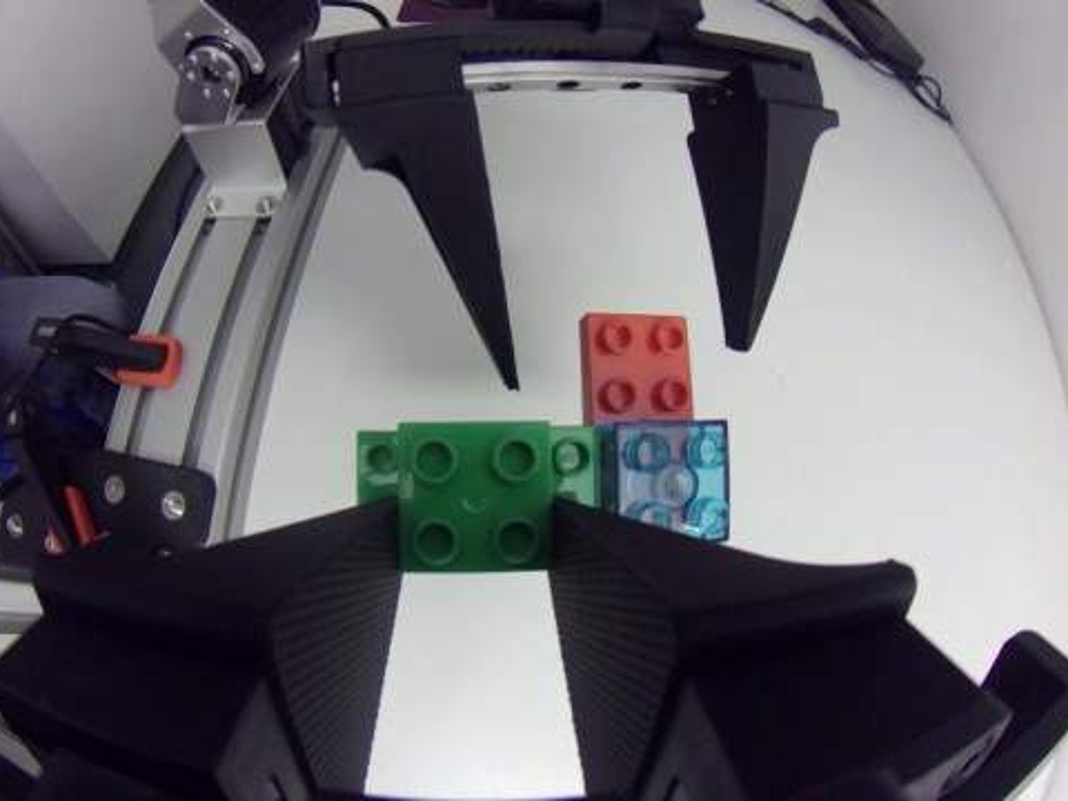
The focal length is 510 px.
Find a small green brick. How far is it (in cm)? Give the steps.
Position in the image: (475, 466)
Opposite edges: (399, 497), (550, 497)
Span in the image = 550 - 399 = 151 px
True span ≈ 3.1 cm
Distance = focal length * true span / span in the image = 510 * 3.1 / 151 = 10.5 cm
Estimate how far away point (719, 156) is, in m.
0.14
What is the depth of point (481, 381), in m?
0.28
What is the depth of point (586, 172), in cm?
35.3
